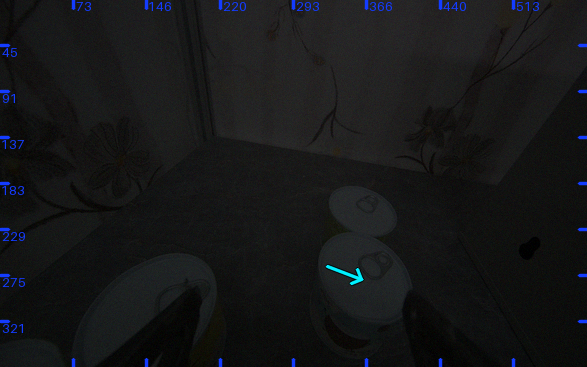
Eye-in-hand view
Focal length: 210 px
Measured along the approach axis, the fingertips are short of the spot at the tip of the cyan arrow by 51 mm.
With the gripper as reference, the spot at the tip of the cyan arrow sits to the right.
